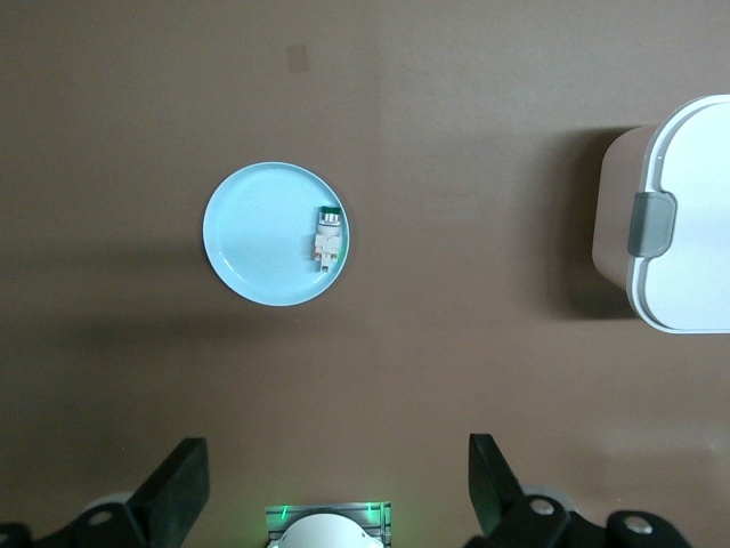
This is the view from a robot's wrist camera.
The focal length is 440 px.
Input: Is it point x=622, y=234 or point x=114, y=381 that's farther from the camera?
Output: Point x=114, y=381
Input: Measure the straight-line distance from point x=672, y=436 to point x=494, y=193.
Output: ~48.0 centimeters
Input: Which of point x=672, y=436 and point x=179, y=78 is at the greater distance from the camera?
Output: Point x=672, y=436
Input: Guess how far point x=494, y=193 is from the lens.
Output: ~57.2 centimeters
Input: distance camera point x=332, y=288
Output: ~60.0 centimeters
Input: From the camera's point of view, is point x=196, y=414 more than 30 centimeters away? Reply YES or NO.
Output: YES
